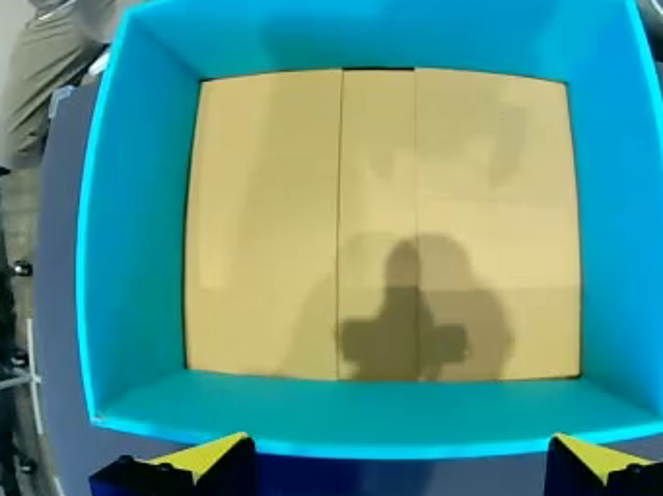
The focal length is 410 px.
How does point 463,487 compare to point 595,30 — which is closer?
point 595,30

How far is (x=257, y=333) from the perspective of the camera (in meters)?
0.35

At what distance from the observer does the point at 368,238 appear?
340 mm

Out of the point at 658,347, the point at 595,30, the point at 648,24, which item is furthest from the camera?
the point at 648,24

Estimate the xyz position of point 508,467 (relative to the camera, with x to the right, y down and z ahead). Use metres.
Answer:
(0.153, 0.197, 0.306)

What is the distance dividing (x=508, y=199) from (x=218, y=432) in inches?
11.15

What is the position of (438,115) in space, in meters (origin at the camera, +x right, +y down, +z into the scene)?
(0.090, -0.118, 0.340)

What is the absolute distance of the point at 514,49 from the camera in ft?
0.96

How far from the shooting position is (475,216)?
1.074 ft

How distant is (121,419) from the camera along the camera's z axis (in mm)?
223

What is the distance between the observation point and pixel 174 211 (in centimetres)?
35.0

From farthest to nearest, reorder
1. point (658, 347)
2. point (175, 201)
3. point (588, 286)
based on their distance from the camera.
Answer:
point (175, 201) → point (588, 286) → point (658, 347)

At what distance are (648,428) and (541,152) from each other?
24.6cm

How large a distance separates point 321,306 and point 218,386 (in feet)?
0.36

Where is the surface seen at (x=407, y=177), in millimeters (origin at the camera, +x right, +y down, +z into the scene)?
(63, -60, 340)

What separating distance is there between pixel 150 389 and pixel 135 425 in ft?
0.22

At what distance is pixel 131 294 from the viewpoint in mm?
284

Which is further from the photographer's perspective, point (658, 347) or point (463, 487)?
point (463, 487)

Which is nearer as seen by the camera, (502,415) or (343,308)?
(502,415)

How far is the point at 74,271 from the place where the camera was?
0.40 meters

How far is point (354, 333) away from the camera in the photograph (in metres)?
0.34

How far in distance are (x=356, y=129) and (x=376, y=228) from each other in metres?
0.09

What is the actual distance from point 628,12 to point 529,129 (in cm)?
14.9
